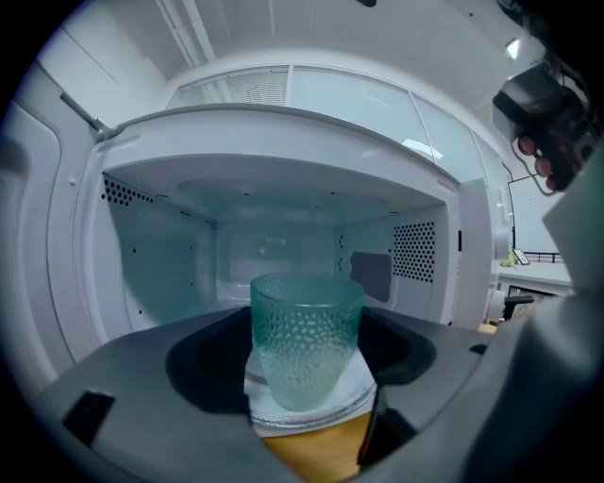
**the depth at the surface at (253, 175)? Give it in mm. No need to be exact. Just the number.**
84

**Tell me how far into the scene the surface at (398, 245) sits, measured from the camera. Give it in mm. No need to be exact. Just the number.**
169

**Estimate the camera's range to the surface at (396, 244). Give it in mm. No need to be exact. Just the number.**
172

**What's the as-the-crow-flies distance from the surface at (253, 175) to the surface at (396, 244)? Give it in mm. No need to be exact. Just the number.**
186

**The surface at (334, 184) — depth? Give it in mm. No need to be exact. Just the number.**
96

